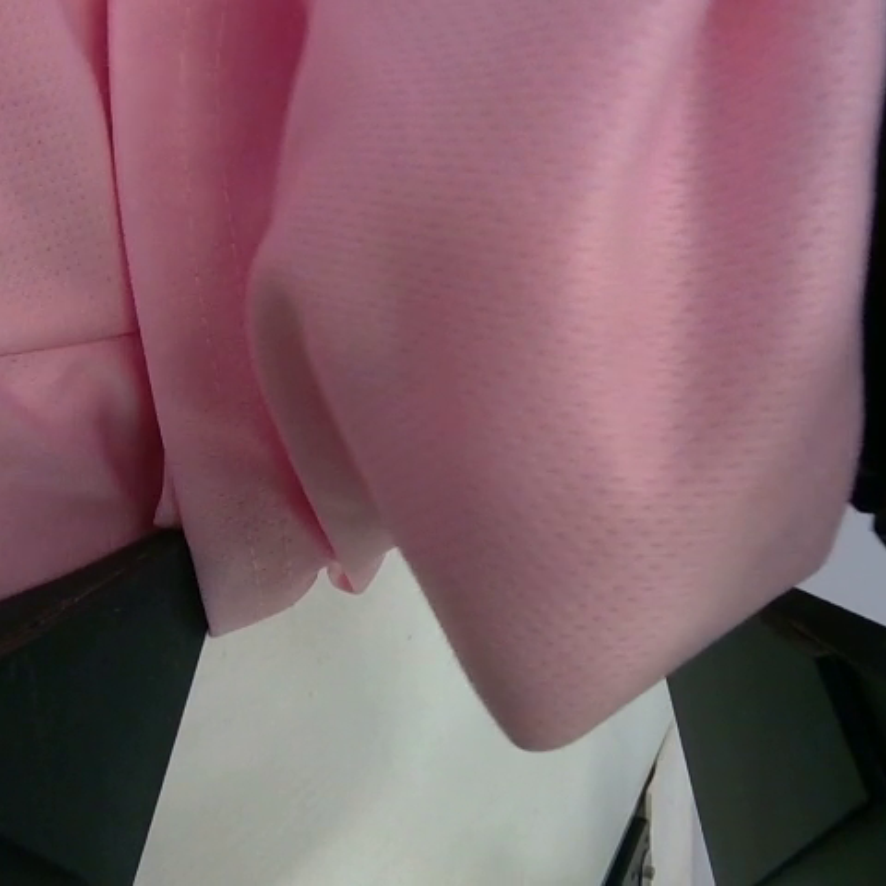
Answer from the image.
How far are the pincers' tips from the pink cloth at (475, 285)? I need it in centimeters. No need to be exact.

9cm

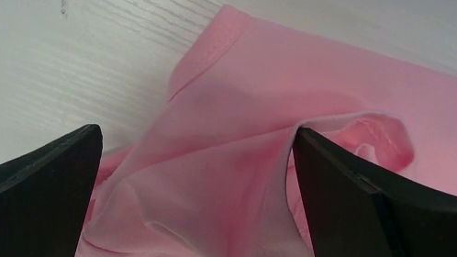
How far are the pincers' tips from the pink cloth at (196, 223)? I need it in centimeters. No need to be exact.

4cm

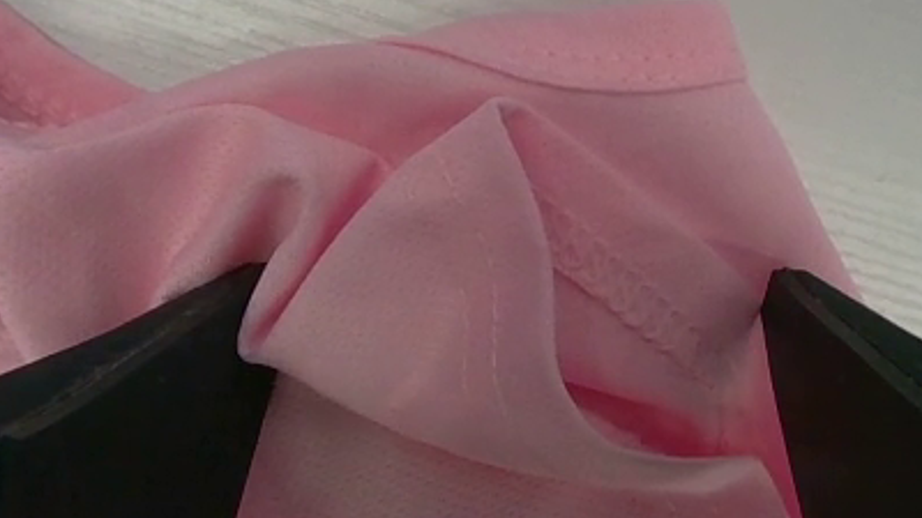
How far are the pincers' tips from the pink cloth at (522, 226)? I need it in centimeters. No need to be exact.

2cm

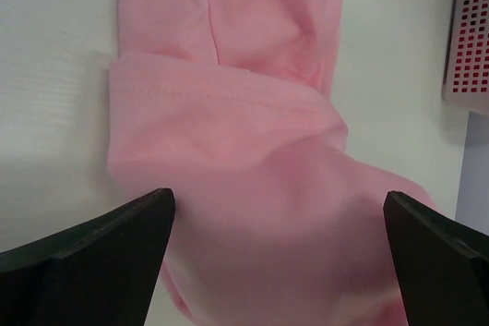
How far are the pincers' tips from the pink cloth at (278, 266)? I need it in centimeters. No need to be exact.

3cm

